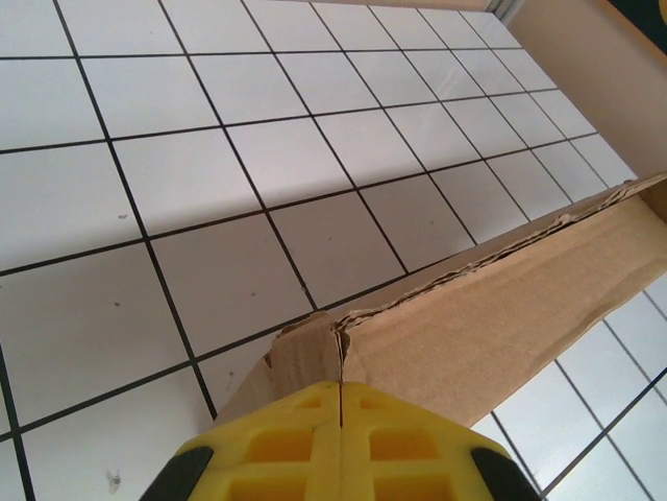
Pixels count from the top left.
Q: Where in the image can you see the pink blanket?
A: not in view
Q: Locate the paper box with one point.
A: (490, 314)
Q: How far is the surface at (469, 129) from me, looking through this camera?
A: 53.0 cm
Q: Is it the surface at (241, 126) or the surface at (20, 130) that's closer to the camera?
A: the surface at (20, 130)
